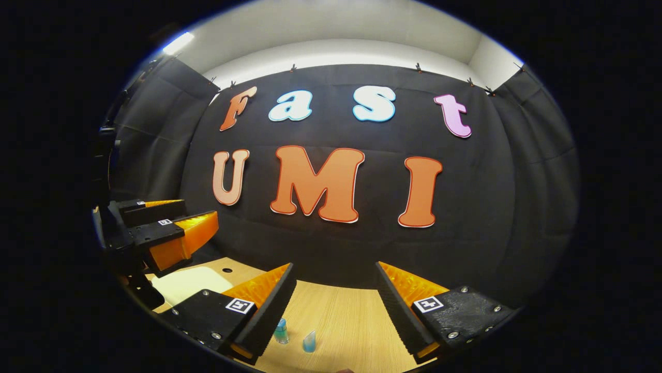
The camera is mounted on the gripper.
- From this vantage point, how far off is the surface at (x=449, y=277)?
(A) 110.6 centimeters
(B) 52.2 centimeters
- (B)
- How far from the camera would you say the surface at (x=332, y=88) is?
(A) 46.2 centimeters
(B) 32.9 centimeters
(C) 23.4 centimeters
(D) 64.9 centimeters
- (D)
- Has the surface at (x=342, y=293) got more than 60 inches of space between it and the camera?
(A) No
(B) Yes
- (A)
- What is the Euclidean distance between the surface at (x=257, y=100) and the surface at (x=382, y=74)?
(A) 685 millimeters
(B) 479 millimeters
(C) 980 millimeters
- (A)
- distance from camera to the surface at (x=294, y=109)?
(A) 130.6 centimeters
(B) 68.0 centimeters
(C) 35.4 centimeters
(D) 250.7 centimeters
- (B)
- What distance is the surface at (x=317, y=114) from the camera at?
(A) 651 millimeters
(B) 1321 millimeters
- (A)
